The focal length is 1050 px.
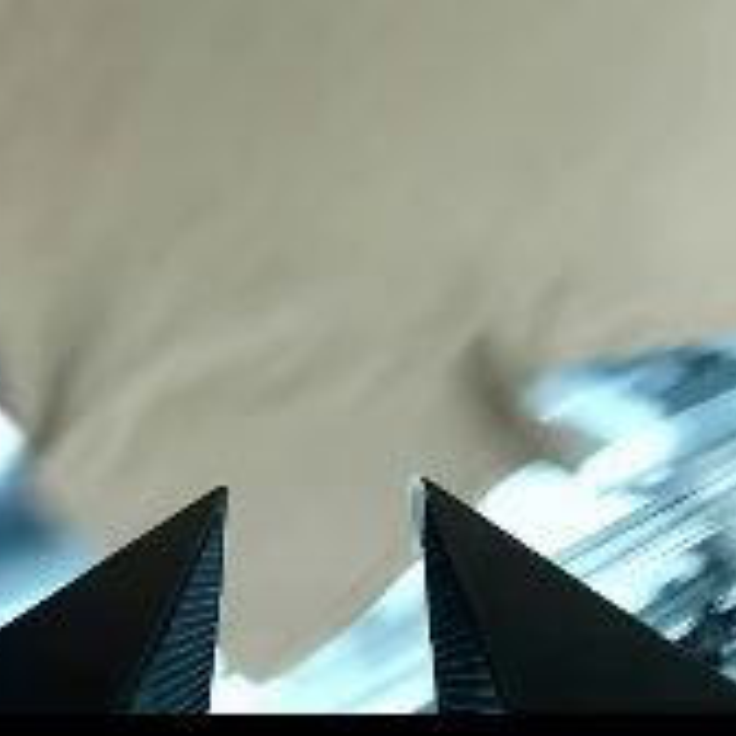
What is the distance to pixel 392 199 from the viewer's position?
0.300m

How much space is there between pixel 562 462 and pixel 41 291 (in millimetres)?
307

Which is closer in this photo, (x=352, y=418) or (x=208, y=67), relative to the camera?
(x=208, y=67)

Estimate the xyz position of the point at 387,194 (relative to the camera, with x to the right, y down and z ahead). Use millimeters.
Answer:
(6, -49, 297)

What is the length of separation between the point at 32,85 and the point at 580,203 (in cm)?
21.2

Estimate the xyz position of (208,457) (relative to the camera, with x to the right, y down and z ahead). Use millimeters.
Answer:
(-48, 27, 315)

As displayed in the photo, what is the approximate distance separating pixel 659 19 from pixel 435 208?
3.79 inches

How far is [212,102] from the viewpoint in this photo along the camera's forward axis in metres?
0.239

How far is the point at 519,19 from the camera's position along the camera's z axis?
29.1 centimetres

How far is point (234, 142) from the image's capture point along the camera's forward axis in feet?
0.819

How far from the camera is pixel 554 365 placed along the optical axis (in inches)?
16.82

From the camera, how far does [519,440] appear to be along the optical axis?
0.446 m

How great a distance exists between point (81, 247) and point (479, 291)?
0.158 metres

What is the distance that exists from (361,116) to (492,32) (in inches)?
1.82

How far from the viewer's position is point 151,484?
30.4cm

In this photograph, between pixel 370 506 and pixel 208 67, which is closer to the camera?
pixel 208 67

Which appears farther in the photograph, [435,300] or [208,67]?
[435,300]

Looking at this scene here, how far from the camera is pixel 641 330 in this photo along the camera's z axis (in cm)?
46.2

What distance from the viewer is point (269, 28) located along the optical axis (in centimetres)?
23.7

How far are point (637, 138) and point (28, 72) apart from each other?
22.7 centimetres

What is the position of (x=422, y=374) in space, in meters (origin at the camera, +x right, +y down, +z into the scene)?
(0.019, 0.002, 0.365)
